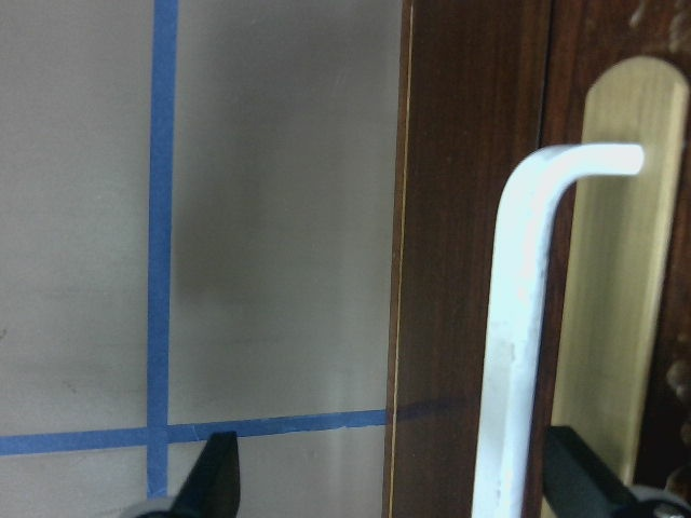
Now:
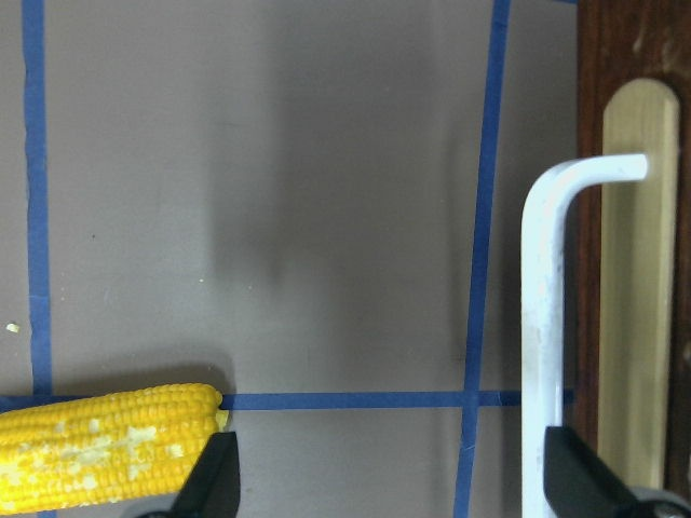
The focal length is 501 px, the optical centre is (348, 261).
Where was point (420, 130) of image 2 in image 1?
[62, 105]
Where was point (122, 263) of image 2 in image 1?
out of view
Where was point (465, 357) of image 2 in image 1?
[147, 387]
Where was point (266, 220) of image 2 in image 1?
out of view
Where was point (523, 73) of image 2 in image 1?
[204, 42]
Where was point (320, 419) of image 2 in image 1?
out of view
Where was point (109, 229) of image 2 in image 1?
out of view
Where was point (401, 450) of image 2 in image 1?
[66, 501]
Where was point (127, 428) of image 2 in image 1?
out of view
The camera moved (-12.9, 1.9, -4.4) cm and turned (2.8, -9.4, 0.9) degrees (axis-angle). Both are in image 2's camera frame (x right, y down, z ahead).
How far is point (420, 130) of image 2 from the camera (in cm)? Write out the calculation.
Same point in image 1: (62, 105)
Lens distortion: small
Corrected for the turn = (62, 105) rotated by (-2.8, 9.4, -0.9) degrees = (163, 145)
Parallax in x = 163 − 420 = -257 px
Pixels from centre = 163 − 348 = -185 px
Depth = (focal length × move right − pixels from centre × move ahead) / parallax = (501 × (-12.9) − (-185) × (-4.4)) / (-257) = (-6462.9 − 814) / (-257) = -7276.9 / (-257) = 28.3 cm
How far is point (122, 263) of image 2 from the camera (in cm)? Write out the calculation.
Same point in image 1: out of view, so can't triangulate
Estimated depth ≈ 26.6 cm
